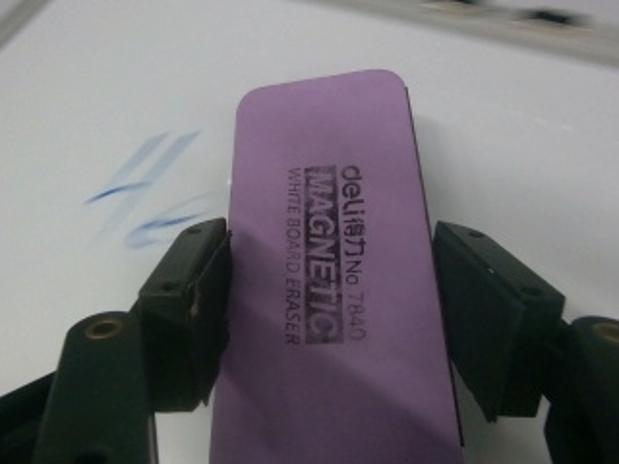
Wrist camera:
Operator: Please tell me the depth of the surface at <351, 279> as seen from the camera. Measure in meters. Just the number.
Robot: 0.085
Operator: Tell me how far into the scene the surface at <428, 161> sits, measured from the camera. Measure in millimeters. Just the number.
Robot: 141
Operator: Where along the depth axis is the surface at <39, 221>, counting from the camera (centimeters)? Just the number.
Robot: 15.6
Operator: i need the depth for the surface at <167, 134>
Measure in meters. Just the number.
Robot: 0.164
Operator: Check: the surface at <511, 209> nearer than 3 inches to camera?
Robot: no
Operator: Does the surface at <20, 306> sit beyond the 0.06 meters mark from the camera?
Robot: yes
